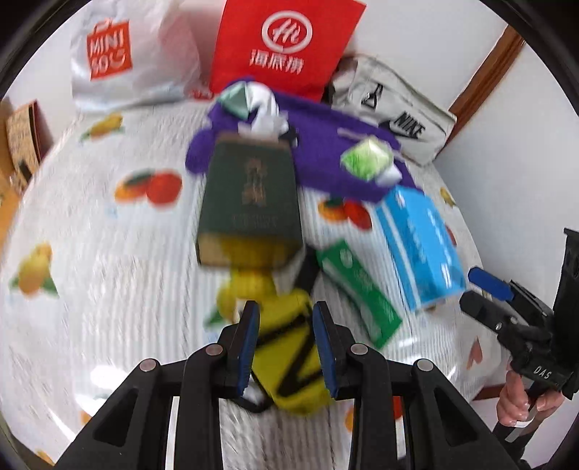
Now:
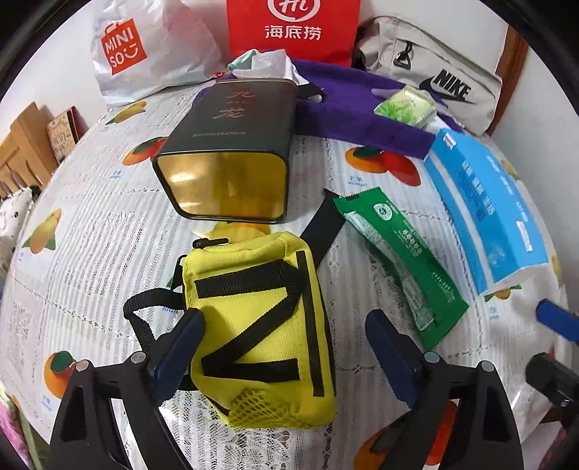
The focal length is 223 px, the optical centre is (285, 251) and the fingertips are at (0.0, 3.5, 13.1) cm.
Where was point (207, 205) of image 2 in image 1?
[224, 259]
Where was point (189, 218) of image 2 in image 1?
[206, 267]
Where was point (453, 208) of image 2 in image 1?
[395, 251]
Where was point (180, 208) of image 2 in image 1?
[202, 262]
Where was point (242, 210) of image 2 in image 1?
[250, 262]
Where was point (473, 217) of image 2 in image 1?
[410, 261]
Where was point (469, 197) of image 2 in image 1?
[408, 245]
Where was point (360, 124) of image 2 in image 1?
[332, 181]
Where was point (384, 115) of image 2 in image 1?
[349, 167]
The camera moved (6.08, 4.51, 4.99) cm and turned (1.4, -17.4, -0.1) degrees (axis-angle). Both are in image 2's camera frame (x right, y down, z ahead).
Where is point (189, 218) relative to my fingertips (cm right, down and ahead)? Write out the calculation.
Match in image 1: (206, 267)
Lens distortion: small
Corrected for the turn = (206, 267) rotated by (-1.4, 17.4, 0.1) degrees = (277, 271)
Shift in x = 277 - 189 = 88 px
Pixels from centre = 277 - 285 = -8 px
Depth = (focal length * move right - pixels from centre * move ahead) / shift = (223 * 6.08 - (-8) * 4.99) / 88 = (1355.84 - (-39.92)) / 88 = 1395.76 / 88 = 15.9 cm
Right of the camera ≈ -7.5 cm
Down from the camera ≈ -2.6 cm
Offset = (right, down, depth) - fingertips = (-7.5, -2.6, 15.9) - (0.0, 3.5, 13.1) = (-7.5, -6.1, 2.8) cm
Between the fingers? no
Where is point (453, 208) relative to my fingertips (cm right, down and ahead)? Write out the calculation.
Match in image 1: (395, 251)
Lens distortion: too large to triangulate
Estimated depth ≈ 16.2 cm
Right of the camera ≈ 15.7 cm
Down from the camera ≈ -4.0 cm
Offset = (right, down, depth) - fingertips = (15.7, -4.0, 16.2) - (0.0, 3.5, 13.1) = (15.7, -7.5, 3.1) cm
Between the fingers? no
